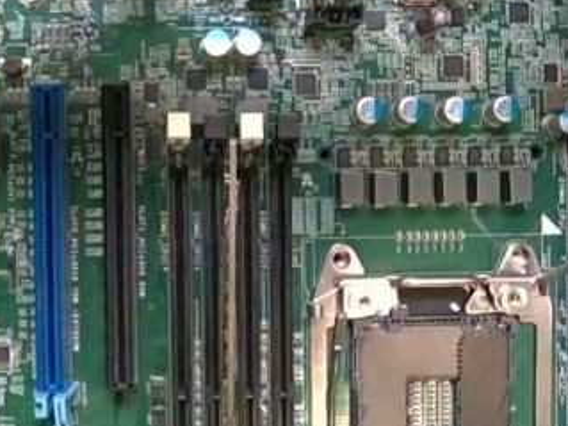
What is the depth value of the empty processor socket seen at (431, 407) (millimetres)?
227
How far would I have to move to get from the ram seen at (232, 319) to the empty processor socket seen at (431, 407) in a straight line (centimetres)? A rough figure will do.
7
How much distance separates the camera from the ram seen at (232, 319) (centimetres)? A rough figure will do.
21
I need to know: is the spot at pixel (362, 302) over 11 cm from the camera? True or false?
True
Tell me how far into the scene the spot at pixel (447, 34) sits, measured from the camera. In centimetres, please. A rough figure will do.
23
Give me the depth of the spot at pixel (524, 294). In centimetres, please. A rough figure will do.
23
